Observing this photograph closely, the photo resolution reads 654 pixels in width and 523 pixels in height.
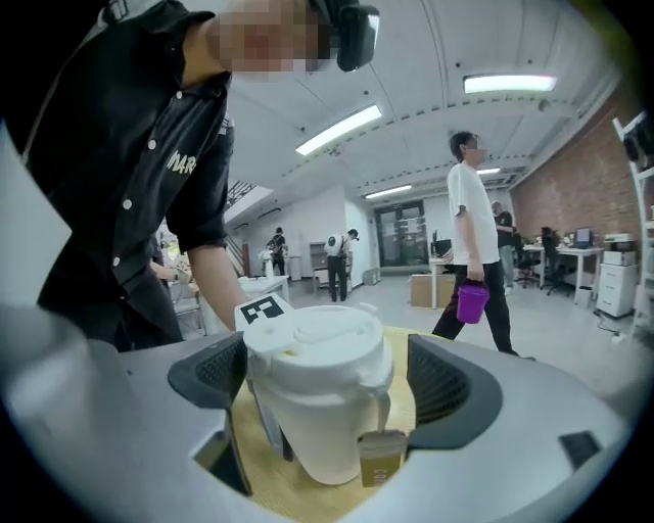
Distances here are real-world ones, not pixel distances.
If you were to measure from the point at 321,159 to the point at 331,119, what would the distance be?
41.71 inches

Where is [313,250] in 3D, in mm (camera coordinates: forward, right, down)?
(3781, -284, -186)

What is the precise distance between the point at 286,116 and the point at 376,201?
4427mm

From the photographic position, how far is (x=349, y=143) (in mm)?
2357

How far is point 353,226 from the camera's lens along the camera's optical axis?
13.741 feet

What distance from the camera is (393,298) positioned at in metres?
2.899

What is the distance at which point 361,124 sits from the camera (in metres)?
1.475

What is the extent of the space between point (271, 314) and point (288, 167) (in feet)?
11.404

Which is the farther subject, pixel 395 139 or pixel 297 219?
pixel 297 219

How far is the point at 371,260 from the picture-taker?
206.17 inches

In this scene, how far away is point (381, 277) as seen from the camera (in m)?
5.087

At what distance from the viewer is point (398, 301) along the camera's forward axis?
271.7cm

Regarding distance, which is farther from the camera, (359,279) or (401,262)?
(401,262)

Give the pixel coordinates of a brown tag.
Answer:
(379, 457)

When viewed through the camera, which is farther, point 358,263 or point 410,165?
point 358,263

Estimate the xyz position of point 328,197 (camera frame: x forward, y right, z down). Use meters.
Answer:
(4.093, 0.106, -1.676)

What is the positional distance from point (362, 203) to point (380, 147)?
239.4 centimetres

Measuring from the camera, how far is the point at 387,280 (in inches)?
179.06
